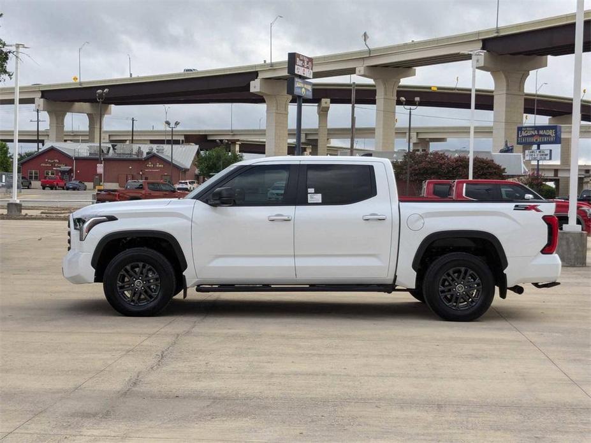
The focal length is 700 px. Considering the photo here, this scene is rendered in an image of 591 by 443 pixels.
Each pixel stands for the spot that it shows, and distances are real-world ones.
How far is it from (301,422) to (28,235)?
18737mm

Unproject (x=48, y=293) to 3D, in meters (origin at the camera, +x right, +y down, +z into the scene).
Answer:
(-3.94, 1.16, 11.19)

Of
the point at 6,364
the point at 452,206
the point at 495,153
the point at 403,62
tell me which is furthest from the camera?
the point at 403,62

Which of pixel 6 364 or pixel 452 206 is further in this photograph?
pixel 452 206

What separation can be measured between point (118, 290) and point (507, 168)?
156 feet

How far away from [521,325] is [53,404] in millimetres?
5957

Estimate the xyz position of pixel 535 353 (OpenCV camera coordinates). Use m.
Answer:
(2.56, 1.41, 7.48)

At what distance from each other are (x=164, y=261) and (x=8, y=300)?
3.20m

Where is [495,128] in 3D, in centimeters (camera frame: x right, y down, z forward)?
(1737, -805, 6072)

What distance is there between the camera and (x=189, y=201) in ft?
29.7

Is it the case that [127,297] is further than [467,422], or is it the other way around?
[127,297]

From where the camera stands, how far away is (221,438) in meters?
4.86

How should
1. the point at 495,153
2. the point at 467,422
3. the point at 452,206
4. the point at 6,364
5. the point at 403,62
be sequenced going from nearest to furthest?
the point at 467,422 < the point at 6,364 < the point at 452,206 < the point at 495,153 < the point at 403,62

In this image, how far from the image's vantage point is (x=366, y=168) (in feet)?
30.0

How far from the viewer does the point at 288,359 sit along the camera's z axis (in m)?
7.03

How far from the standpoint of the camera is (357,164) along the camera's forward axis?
9.14 meters

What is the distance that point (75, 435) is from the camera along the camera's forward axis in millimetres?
4887

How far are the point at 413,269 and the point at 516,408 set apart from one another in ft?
11.2

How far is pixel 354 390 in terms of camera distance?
599 cm

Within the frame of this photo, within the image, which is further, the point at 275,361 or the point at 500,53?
the point at 500,53

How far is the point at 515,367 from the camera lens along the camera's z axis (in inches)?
269

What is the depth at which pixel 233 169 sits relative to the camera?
906cm

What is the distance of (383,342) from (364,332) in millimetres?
557
